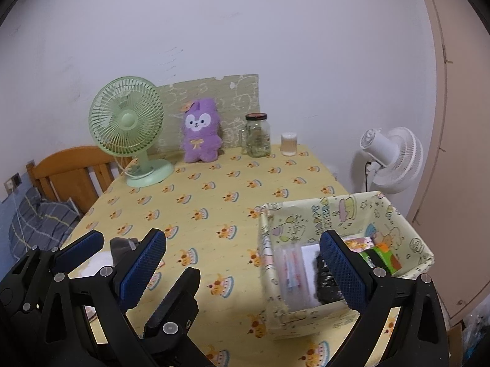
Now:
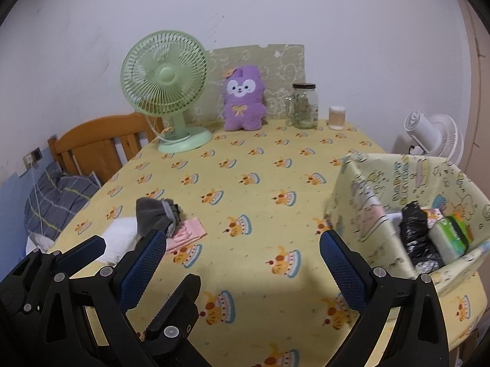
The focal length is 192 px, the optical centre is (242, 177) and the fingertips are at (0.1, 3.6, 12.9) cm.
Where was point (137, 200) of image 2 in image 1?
[110, 240]
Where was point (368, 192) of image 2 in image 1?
[265, 243]
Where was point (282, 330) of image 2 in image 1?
[217, 336]
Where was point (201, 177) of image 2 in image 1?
[161, 213]
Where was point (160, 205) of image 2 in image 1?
[128, 244]
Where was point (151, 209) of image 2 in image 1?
[121, 248]
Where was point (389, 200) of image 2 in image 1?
[313, 235]
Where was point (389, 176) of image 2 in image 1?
[308, 217]
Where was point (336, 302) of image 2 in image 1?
[259, 317]
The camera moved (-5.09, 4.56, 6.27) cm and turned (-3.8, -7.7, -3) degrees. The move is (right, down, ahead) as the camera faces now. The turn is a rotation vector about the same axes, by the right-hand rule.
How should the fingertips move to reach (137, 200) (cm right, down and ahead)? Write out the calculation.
Match in image 1: (110, 240)
Lens distortion: too large to triangulate
Depth by eye ≈ 20.9 cm
Right of the camera ≈ -12.9 cm
Down from the camera ≈ 2.9 cm
From the fingertips = (right, down, depth) − fingertips = (-12.9, 2.9, 20.9) − (0.1, 3.6, 12.9) = (-13.0, -0.7, 8.0) cm
Between the fingers? no
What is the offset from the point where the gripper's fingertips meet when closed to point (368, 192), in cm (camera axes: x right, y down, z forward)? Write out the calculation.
Match in image 1: (265, 243)
Lens distortion: too large to triangulate
Depth by eye ≈ 12.3 cm
Right of the camera ≈ 9.6 cm
Down from the camera ≈ 1.2 cm
From the fingertips = (right, down, depth) − fingertips = (9.6, 1.2, 12.3) − (0.1, 3.6, 12.9) = (9.5, -2.4, -0.6) cm
Between the fingers? no
